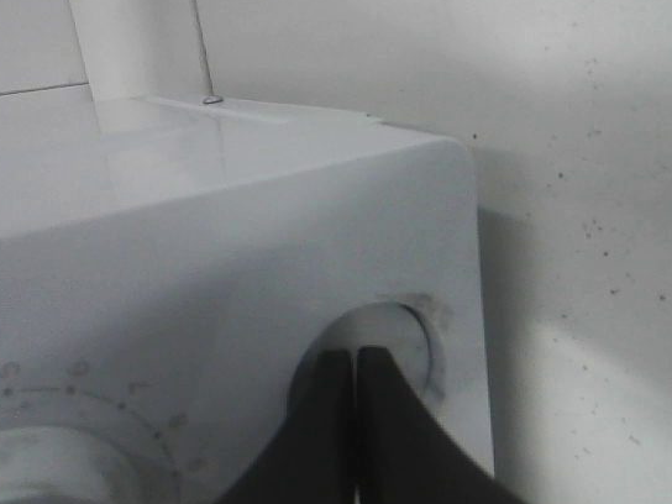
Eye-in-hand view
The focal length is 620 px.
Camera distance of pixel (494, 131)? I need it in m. 0.142 m
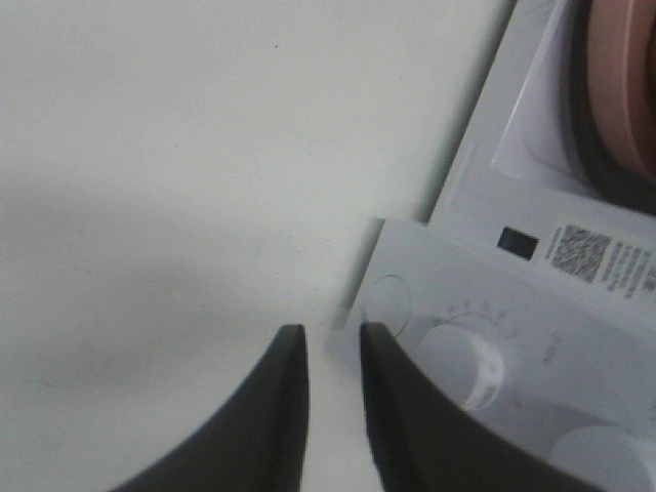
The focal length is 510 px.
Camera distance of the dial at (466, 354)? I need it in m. 0.223 m
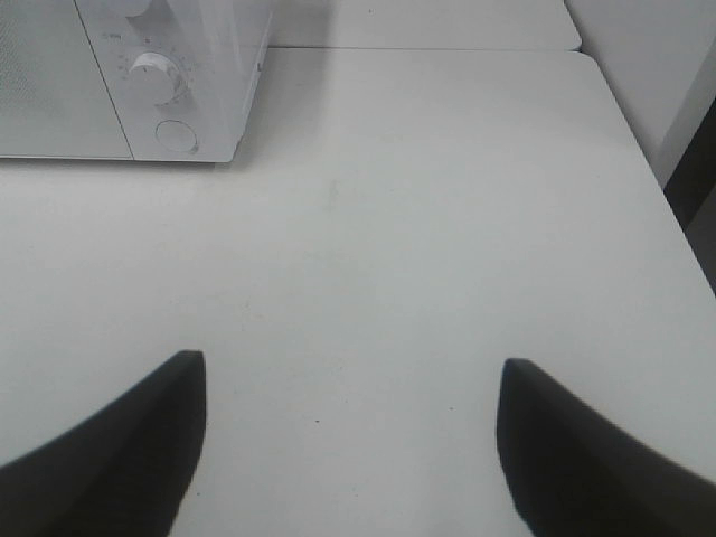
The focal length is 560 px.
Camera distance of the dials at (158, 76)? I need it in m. 0.442 m
